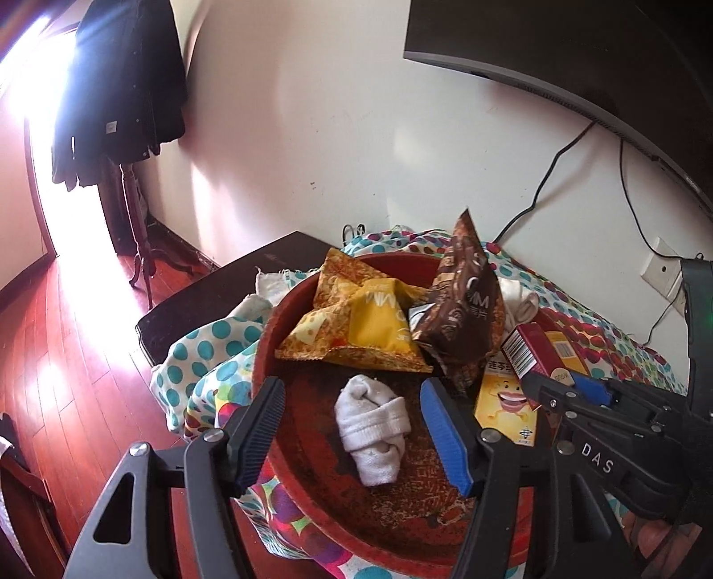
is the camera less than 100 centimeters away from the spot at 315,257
Yes

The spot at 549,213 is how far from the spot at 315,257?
50.6 centimeters

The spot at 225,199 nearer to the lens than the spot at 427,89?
No

